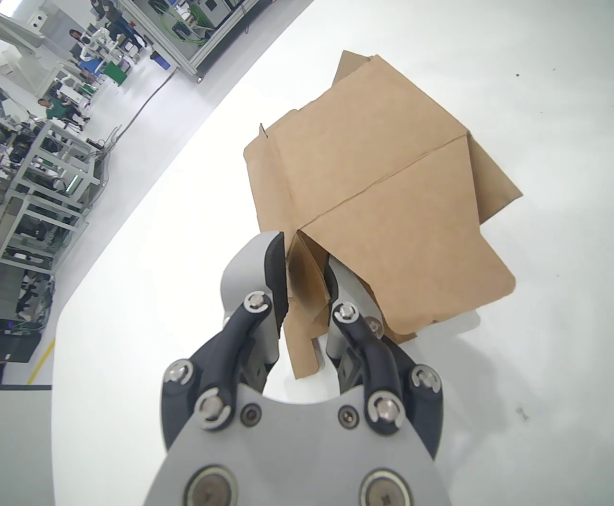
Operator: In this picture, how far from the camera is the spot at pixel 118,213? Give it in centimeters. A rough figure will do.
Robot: That's 230 centimeters.
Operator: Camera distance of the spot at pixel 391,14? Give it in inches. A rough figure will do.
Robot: Close to 9 inches.
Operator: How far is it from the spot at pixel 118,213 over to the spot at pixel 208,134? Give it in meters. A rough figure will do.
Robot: About 2.64 meters apart.
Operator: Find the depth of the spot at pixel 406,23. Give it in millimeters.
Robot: Somewhere near 211 millimeters.
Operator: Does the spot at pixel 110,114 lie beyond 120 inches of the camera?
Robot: Yes
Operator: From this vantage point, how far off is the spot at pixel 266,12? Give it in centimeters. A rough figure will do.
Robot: 209 centimeters.
